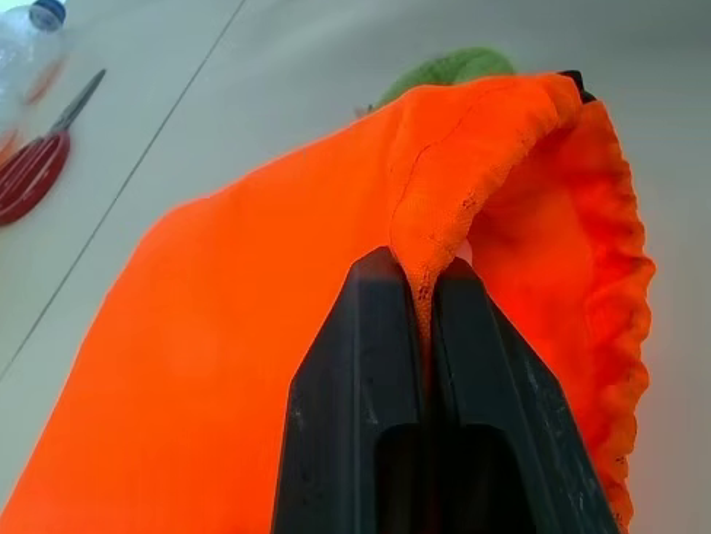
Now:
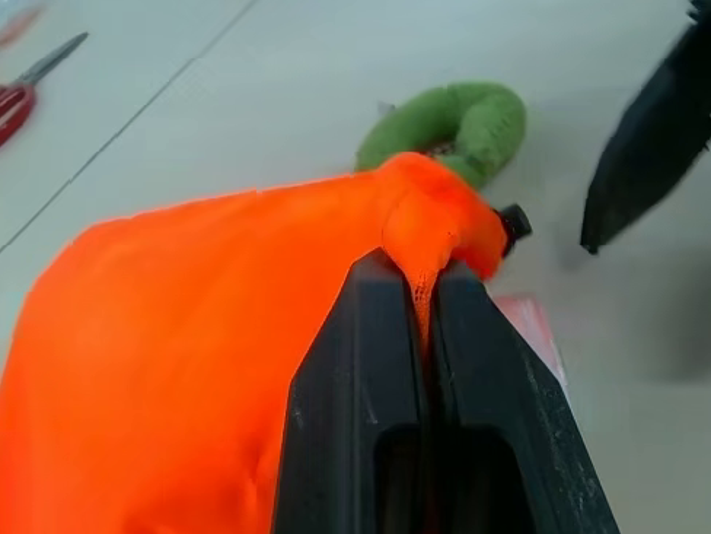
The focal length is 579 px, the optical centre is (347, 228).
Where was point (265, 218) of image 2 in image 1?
[265, 194]
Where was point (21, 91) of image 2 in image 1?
[56, 138]
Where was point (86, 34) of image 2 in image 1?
[104, 70]
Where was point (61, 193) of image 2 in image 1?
[104, 220]
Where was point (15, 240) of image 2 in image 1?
[72, 270]
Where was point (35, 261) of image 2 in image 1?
[91, 286]
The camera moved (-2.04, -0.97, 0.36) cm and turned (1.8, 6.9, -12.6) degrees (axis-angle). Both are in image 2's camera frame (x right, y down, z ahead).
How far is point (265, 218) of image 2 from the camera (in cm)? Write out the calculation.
In image 1: (265, 194)
Lens distortion: small
Without the rotation = (265, 194) rotated by (-1.8, -6.9, 12.6) degrees = (201, 186)
Disparity in x = 201 − 265 = -64 px
Pixels from centre = 201 − 347 = -146 px
Depth = (focal length × move right − pixels from centre × move ahead) ÷ disparity = (579 × (-2.04) − (-146) × 0.36) ÷ (-64) = (-1181.16 − (-52.56)) ÷ (-64) = -1128.6 ÷ (-64) = 17.6 cm
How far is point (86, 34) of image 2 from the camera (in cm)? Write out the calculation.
In image 1: (104, 70)
Lens distortion: small
Without the rotation = (104, 70) rotated by (-1.8, -6.9, 12.6) degrees = (62, 22)
Disparity in x = 62 − 86 = -24 px
Pixels from centre = 62 − 347 = -285 px
Depth = (focal length × move right − pixels from centre × move ahead) ÷ disparity = (579 × (-2.04) − (-285) × 0.36) ÷ (-24) = (-1181.16 − (-102.6)) ÷ (-24) = -1078.56 ÷ (-24) = 44.9 cm
